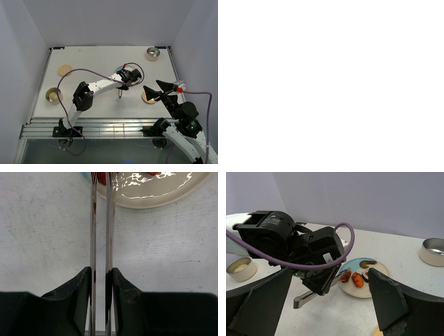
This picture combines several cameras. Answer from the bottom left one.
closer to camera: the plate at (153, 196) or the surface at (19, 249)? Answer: The plate at (153, 196).
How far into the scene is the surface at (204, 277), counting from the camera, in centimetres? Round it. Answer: 22 centimetres.
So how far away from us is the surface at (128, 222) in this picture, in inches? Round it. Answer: 8 inches.
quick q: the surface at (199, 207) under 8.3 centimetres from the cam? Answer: No.
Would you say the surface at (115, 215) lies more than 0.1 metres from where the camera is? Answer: Yes.
